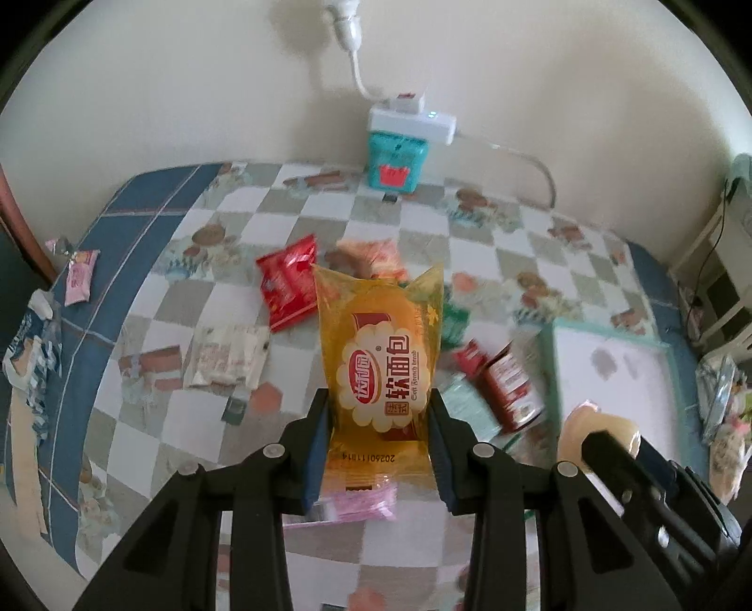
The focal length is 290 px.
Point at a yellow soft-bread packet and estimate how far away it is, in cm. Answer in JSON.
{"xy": [382, 357], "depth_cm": 10.5}
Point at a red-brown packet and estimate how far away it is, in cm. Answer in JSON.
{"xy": [512, 386], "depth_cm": 23.8}
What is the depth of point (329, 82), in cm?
31.0
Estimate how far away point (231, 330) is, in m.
0.25
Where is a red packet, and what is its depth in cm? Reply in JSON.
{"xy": [288, 286], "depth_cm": 25.6}
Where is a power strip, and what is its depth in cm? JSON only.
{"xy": [411, 124], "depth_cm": 30.9}
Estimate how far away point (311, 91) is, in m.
0.32
